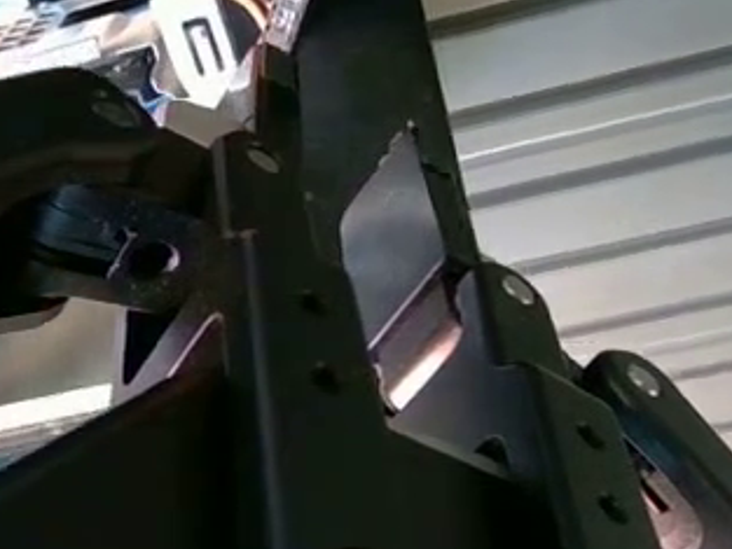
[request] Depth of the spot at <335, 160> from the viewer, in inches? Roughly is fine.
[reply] 7in.
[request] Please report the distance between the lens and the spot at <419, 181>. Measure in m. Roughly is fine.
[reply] 0.14m.
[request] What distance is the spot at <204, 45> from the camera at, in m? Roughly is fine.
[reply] 0.17m.
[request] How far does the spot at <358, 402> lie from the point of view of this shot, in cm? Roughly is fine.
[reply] 8cm.
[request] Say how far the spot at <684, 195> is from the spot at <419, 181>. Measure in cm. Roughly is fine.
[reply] 29cm.
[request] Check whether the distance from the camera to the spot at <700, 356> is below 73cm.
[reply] Yes.
